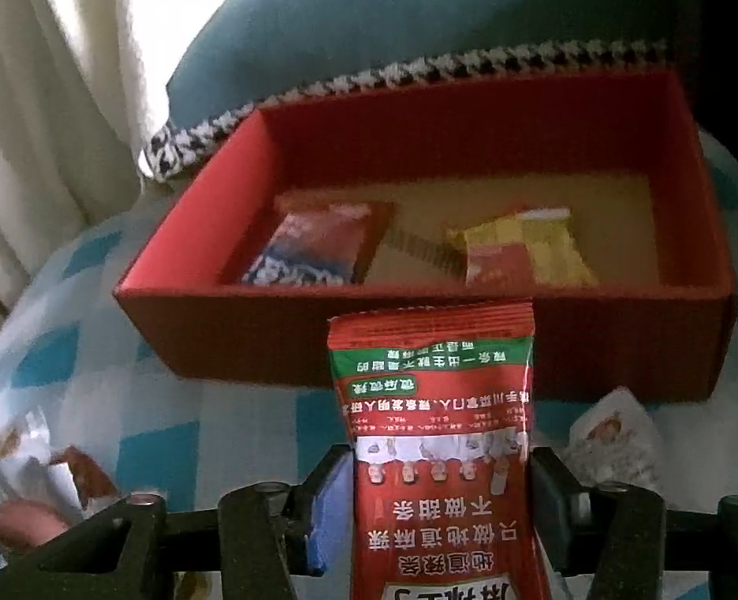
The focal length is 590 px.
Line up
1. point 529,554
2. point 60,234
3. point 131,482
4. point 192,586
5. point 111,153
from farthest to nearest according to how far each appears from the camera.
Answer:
point 60,234 → point 111,153 → point 131,482 → point 192,586 → point 529,554

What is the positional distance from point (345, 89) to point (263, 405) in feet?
0.71

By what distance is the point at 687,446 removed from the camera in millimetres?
217

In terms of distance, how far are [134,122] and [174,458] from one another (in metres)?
0.22

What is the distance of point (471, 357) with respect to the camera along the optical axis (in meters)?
0.15

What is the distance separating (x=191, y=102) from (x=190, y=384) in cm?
20.6

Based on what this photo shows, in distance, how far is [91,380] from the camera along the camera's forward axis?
13.91 inches

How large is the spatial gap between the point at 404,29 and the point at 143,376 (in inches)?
10.84

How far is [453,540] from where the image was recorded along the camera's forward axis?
0.420 feet

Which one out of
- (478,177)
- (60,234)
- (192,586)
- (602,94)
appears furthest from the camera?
(60,234)

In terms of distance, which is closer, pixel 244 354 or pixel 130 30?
pixel 244 354

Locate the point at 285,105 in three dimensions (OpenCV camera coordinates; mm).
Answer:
(-61, -135, 395)

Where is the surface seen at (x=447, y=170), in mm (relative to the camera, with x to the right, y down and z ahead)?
(52, -88, 389)

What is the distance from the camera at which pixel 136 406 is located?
1.066 ft

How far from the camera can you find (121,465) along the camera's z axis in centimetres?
29.9

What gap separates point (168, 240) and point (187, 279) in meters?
0.03

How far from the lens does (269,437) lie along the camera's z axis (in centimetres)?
28.5

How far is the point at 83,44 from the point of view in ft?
1.19

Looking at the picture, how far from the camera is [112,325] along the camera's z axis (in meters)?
0.39

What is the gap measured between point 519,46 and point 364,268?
0.18 metres

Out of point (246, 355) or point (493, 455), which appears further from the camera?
point (246, 355)

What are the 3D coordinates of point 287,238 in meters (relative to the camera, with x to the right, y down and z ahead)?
(-0.048, -0.036, 0.342)
